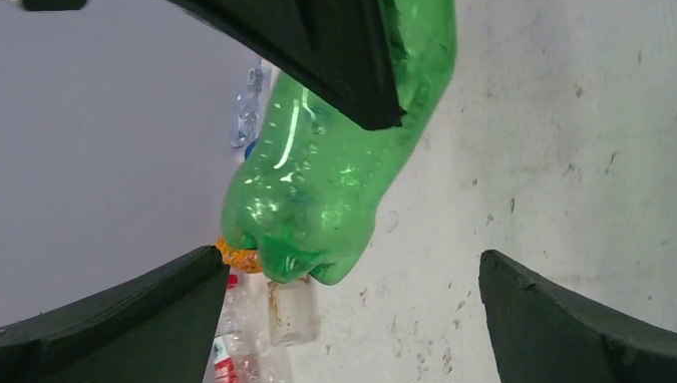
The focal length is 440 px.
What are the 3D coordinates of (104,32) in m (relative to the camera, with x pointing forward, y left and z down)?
(0.700, 0.361, -0.246)

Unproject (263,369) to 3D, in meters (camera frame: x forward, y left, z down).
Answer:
(0.613, 0.106, 0.253)

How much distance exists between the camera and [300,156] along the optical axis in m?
0.158

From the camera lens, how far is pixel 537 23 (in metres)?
0.345

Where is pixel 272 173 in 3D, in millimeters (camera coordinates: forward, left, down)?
(160, 24, -6)

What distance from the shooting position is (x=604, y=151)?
0.931 ft

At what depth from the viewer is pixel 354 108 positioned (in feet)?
0.460

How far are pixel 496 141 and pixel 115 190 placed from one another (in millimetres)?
567

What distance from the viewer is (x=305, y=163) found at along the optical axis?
158mm

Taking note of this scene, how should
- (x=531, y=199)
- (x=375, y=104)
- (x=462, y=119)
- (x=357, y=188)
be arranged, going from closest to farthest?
(x=375, y=104)
(x=357, y=188)
(x=531, y=199)
(x=462, y=119)

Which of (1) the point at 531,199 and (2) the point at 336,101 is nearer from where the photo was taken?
(2) the point at 336,101

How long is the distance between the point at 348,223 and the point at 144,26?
71.3 cm

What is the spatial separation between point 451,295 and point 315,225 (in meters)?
0.251

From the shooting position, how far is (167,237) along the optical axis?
70.9cm

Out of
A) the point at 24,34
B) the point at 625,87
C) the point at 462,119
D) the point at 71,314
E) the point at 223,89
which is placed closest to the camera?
the point at 71,314

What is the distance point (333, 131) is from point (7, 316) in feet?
2.063

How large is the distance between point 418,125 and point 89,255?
0.633 meters

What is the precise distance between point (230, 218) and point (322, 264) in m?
0.040

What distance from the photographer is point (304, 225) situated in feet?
0.533

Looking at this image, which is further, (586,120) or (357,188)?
(586,120)

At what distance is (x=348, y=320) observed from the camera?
49.6cm

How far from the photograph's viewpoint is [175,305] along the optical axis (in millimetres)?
112

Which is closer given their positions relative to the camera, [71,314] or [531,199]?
[71,314]
